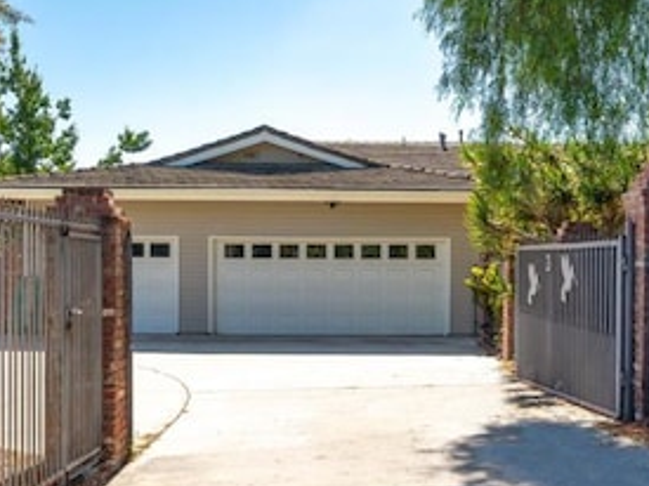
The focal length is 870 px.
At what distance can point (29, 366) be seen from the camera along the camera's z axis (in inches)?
200

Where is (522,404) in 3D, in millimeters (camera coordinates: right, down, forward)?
(2147, 1750, 9212)

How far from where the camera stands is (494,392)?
1010cm

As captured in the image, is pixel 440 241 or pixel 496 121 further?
pixel 440 241

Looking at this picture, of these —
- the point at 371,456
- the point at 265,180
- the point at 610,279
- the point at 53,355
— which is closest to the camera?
the point at 53,355

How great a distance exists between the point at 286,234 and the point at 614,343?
10629 millimetres

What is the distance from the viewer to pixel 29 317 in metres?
5.05

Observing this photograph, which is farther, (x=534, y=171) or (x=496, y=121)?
(x=534, y=171)

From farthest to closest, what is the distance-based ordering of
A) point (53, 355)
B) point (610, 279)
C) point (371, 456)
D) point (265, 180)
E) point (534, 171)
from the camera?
point (265, 180) → point (534, 171) → point (610, 279) → point (371, 456) → point (53, 355)

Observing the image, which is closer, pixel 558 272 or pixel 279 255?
pixel 558 272

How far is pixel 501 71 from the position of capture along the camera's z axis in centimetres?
853

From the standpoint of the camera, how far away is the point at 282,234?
1821cm

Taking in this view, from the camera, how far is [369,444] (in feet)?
23.2

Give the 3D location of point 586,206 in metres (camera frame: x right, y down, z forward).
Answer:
(3.36, -0.46, 11.00)

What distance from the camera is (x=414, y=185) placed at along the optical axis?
690 inches

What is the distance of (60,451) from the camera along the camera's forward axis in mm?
5580

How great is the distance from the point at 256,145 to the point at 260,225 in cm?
246

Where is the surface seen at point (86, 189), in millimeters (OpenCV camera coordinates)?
(-1732, -379, 6479)

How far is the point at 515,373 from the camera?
11.7 metres

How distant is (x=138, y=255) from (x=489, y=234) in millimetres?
8494

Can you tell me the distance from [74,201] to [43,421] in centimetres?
163

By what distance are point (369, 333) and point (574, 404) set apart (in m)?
9.09

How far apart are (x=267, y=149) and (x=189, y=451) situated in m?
13.5
